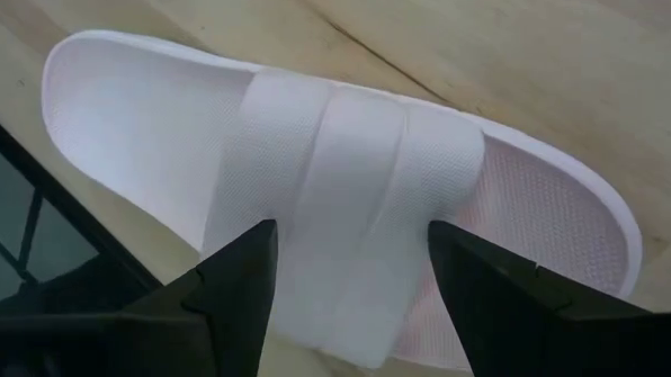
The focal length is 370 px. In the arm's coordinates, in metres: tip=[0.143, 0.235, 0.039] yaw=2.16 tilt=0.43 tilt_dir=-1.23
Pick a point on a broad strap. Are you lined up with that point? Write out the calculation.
Broad strap: at (342, 186)
Where the gripper would land: (378, 220)
Error right in the picture ~ -0.011 m
Error up in the picture ~ 0.012 m
Picture right, in the arm's axes = (cos(yaw), sin(yaw)) = (cos(2.16), sin(2.16)) = (-0.556, 0.831)
Picture up, in the arm's axes = (-sin(yaw), cos(yaw)) = (-0.831, -0.556)
Move = error right * picture right + error up * picture up = -0.011 * (-0.556, 0.831) + 0.012 * (-0.831, -0.556) = (-0.004, -0.016) m
Goal = tip + move = (0.143, 0.235) + (-0.004, -0.016) = (0.139, 0.219) m
Length of the move = sqrt((-0.004)**2 + (-0.016)**2) = 0.016 m
Lined up (within 0.02 m)? 0.016 < 0.02, so yes
